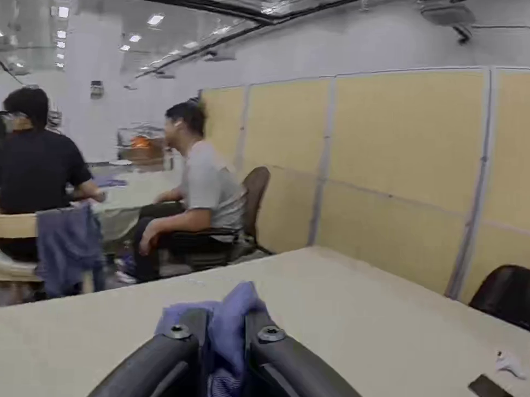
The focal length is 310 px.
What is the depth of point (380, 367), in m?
0.657
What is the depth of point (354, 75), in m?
1.699
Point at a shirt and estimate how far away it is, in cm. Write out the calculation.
Location: (211, 185)
Edge pixels: (186, 158), (237, 228)
Span in the image = sqrt((237 - 186)^2 + (228 - 158)^2) = 87 px
Physical span: about 44.8 cm
Distance from the camera = focal length * physical span / span in the image = 310 * 44.8 / 87 = 159.6 cm
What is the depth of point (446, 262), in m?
1.206
